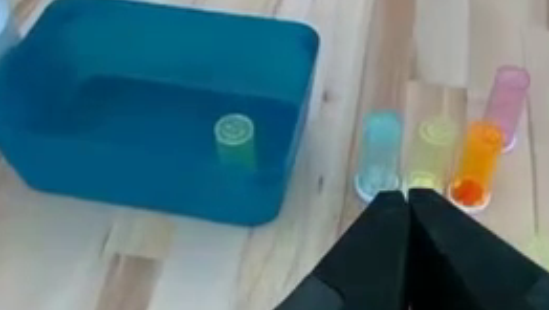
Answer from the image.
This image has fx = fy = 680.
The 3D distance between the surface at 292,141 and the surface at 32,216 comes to 16.7 centimeters.
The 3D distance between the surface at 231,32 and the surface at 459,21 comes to 20.2 centimeters.
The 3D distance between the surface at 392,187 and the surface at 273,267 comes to 9.0 centimeters.
